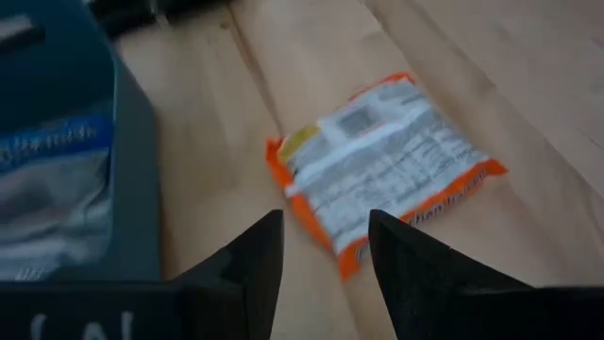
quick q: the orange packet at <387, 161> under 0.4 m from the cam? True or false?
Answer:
true
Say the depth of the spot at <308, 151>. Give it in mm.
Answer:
222 mm
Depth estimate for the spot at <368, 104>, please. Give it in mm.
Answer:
227 mm
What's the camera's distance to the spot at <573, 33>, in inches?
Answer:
10.4 in
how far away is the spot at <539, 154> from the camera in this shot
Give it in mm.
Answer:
223 mm
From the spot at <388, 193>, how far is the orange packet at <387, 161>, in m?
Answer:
0.022 m
